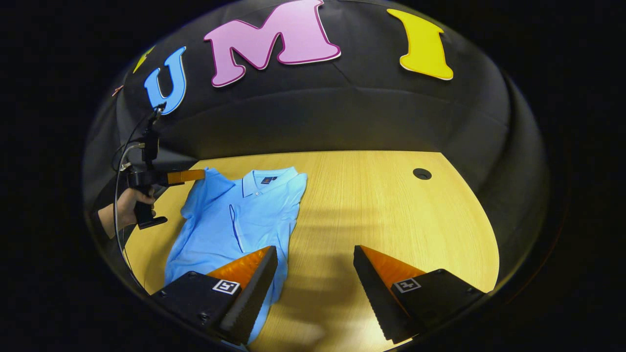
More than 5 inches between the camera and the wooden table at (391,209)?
Yes.
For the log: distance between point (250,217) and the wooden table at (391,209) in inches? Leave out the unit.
11.6
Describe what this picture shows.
A fisheye view from a gripper shows a light blue shirt on a wooden table, with a hand holding another gripper on the left and large colorful letters on a dark backdrop behind.
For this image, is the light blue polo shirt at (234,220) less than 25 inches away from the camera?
Yes.
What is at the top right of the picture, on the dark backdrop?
It is a large yellow letter I.
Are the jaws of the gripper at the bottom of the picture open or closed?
Open
